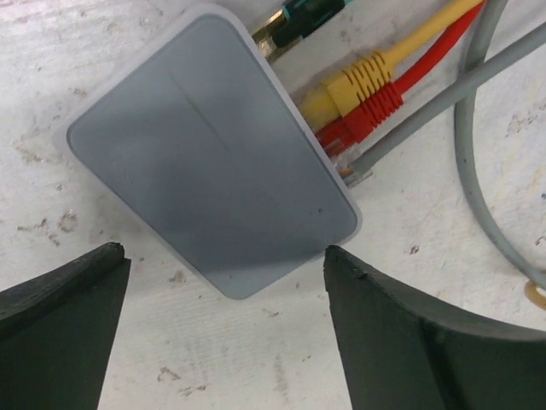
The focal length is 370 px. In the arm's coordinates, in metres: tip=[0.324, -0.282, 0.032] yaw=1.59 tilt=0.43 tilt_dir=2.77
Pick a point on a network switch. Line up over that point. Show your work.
Network switch: pixel (206, 167)
Spot straight below the gripper: (223, 250)
Offset right in the image ~ -0.006 m
Offset up in the image ~ 0.037 m
Image right, in the arm's axes = (cos(yaw), sin(yaw)) = (cos(1.59), sin(1.59)) = (-0.019, 1.000)
Image up, in the arm's axes = (-sin(yaw), cos(yaw)) = (-1.000, -0.019)
Move = offset right * image right + offset up * image up = -0.006 * (-0.019, 1.000) + 0.037 * (-1.000, -0.019) = (-0.037, -0.007) m
New position = tip + move = (0.324, -0.282) + (-0.037, -0.007) = (0.287, -0.289) m
Distance to move = sqrt((-0.037)**2 + (-0.007)**2) = 0.038 m
Already lined up (within 0.02 m)? 0.038 >= 0.02, so no
